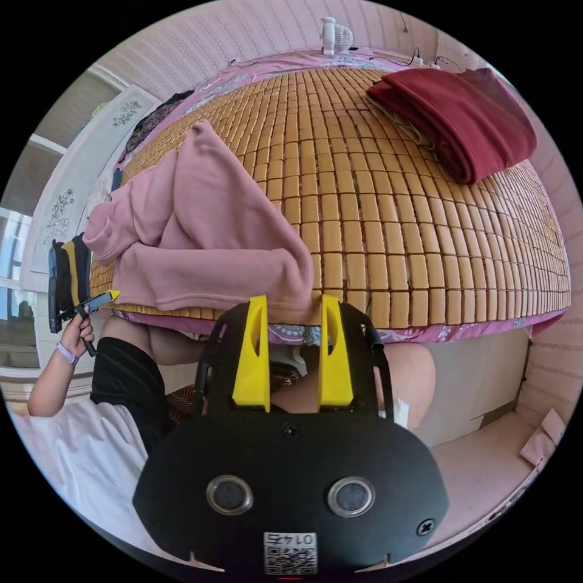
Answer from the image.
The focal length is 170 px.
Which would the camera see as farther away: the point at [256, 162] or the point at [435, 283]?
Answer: The point at [256, 162].
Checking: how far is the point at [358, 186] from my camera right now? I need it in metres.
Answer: 0.193 m.
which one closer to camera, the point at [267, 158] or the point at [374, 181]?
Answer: The point at [374, 181].
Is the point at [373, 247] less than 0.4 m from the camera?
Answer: Yes.
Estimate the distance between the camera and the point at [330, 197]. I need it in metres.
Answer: 0.201 m.
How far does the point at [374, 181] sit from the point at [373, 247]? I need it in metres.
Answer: 0.104 m.
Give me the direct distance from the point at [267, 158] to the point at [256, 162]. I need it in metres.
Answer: 0.021 m.
